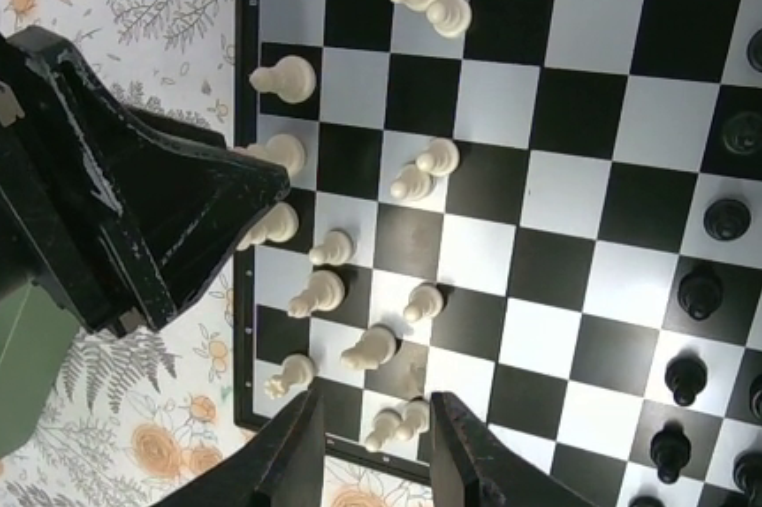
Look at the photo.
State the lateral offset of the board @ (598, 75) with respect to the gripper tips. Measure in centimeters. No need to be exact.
right 8cm
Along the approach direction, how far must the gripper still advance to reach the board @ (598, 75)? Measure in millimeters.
approx. 156mm
